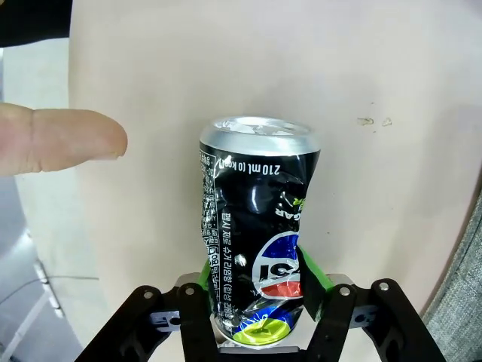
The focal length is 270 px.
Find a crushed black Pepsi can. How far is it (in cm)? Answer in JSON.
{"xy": [258, 160], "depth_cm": 9.6}
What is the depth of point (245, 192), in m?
0.100
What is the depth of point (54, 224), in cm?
120.1
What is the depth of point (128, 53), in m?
0.120
